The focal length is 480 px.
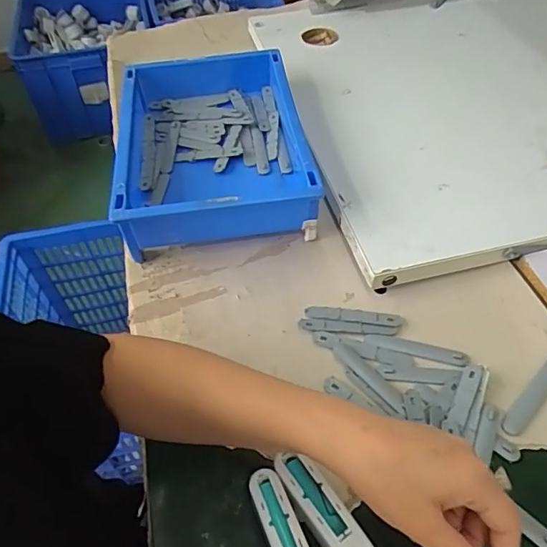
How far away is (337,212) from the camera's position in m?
0.544

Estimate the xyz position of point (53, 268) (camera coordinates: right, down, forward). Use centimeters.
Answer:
(-49.6, -1.1, 110.2)

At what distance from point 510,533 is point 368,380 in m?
0.178

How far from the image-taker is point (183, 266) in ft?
1.787

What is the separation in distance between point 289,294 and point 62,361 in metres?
0.248

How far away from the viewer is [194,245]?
1.834 ft

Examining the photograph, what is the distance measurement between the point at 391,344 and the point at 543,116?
0.430m

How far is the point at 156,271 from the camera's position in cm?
53.9

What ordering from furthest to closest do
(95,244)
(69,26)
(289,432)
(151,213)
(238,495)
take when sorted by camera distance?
1. (69,26)
2. (95,244)
3. (151,213)
4. (238,495)
5. (289,432)

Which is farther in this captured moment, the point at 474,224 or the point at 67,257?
the point at 67,257

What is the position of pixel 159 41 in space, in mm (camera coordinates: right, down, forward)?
(-213, -436, 913)

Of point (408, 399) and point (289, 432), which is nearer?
point (289, 432)

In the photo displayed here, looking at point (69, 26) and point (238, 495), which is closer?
point (238, 495)

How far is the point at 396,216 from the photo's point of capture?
21.01 inches

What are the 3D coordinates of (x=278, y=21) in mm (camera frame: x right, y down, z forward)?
(9, -430, 827)

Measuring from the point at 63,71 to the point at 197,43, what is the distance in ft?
3.263

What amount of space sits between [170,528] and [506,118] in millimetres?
648

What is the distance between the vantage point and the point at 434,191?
55.1cm

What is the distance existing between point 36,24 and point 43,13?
0.075 metres

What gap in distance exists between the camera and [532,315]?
0.473m

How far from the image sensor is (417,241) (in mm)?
502

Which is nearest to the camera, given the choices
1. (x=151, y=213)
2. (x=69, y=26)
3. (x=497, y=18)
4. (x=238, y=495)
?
(x=238, y=495)

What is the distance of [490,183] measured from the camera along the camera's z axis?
1.848ft
